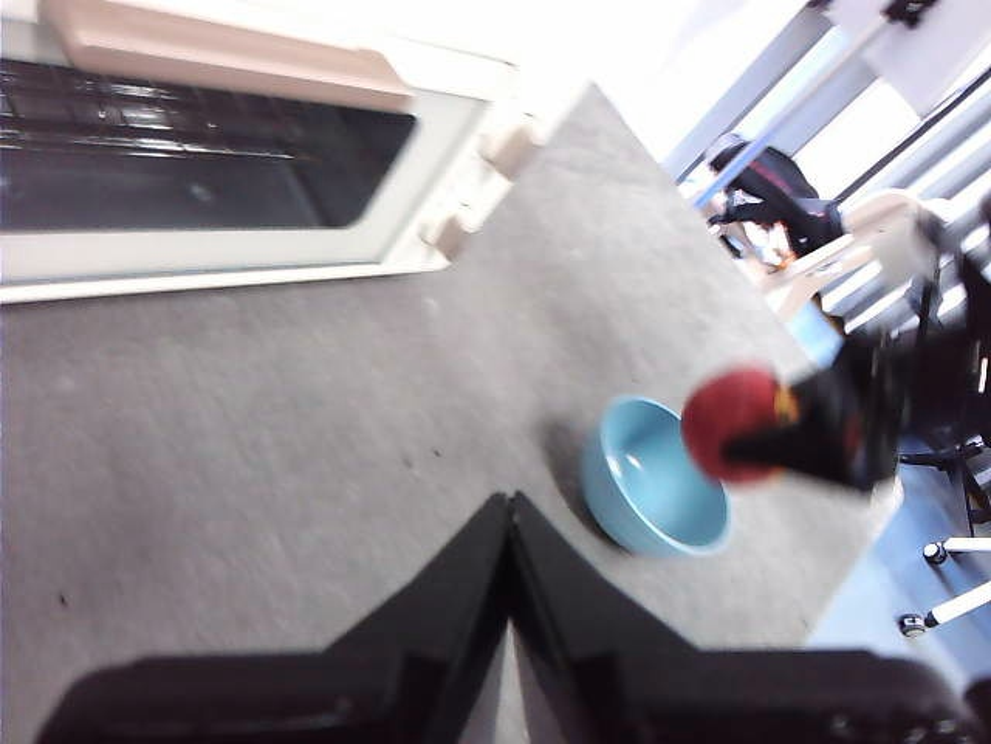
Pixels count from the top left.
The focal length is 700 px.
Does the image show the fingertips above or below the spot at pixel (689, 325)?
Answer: The fingertips appear below the spot at pixel (689, 325) in the image.
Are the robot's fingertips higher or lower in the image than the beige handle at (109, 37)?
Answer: The robot's fingertips are lower in the image.
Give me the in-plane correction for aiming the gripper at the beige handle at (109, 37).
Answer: Go 4.9 inches left and 3.6 inches up.
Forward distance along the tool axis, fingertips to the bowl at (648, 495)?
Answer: Around 14.6 inches to go.
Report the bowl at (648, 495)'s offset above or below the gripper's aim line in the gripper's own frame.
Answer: Move 8.2 inches down.
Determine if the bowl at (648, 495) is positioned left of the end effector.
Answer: no
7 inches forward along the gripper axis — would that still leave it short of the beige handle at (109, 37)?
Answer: no
